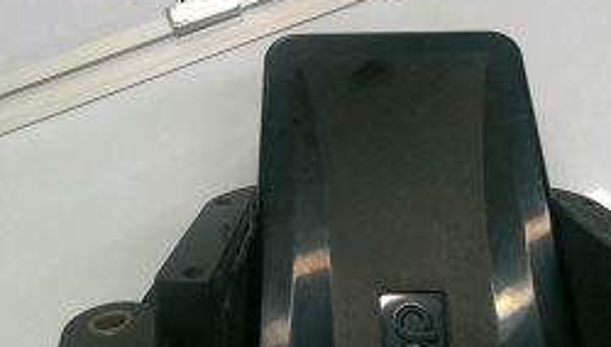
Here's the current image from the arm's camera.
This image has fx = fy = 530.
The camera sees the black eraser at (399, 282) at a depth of 3.0 inches.
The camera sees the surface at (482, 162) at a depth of 3.4 inches.
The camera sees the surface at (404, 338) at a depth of 2.8 inches.
